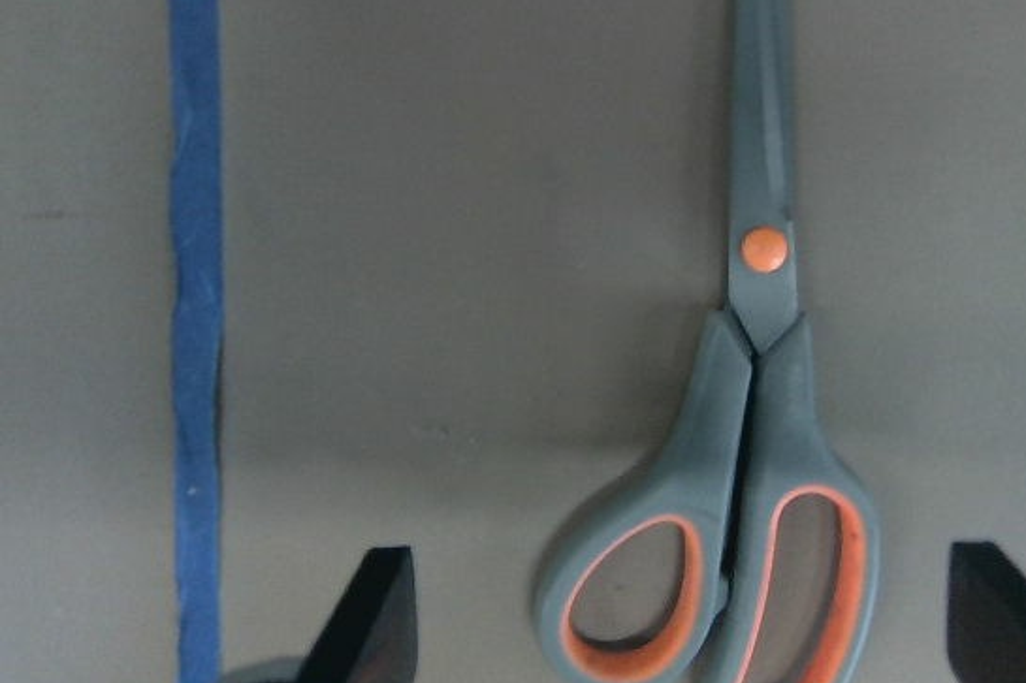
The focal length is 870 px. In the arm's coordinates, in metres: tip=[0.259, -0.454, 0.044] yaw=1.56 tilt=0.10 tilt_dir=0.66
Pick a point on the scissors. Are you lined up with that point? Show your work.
Scissors: pixel (753, 418)
Spot straight below the gripper: (650, 473)
Offset right in the picture ≈ 0.024 m
Offset up in the picture ≈ 0.012 m
Picture right, in the arm's axes = (cos(yaw), sin(yaw)) = (cos(1.56), sin(1.56)) = (0.011, 1.000)
Picture up, in the arm's axes = (-sin(yaw), cos(yaw)) = (-1.000, 0.011)
Move = offset right × picture right + offset up × picture up = 0.024 × (0.011, 1.000) + 0.012 × (-1.000, 0.011) = (-0.012, 0.024) m
Goal = tip + move = (0.259, -0.454) + (-0.012, 0.024) = (0.247, -0.430) m
Length of the move = √((-0.012)² + 0.024²) = 0.027 m
Lined up (within 0.02 m)? 0.027 ≥ 0.02, so no
